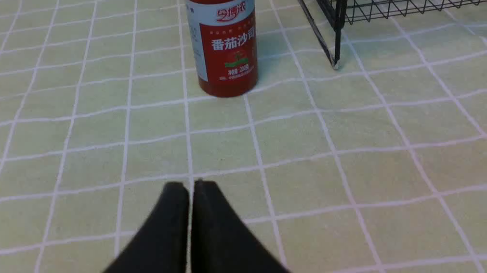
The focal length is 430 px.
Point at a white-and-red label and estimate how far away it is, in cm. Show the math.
Position in the image: (222, 22)
Edges: (192, 42), (255, 33)
Size in the image = sqrt((255 - 192)^2 + (42 - 33)^2) = 64 px
Actual size ≈ 4.7 cm
Distance = focal length * actual size / size in the image = 430 * 4.7 / 64 = 31.6 cm
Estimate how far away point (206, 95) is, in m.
0.357
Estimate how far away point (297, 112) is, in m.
0.326
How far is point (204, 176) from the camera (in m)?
0.296
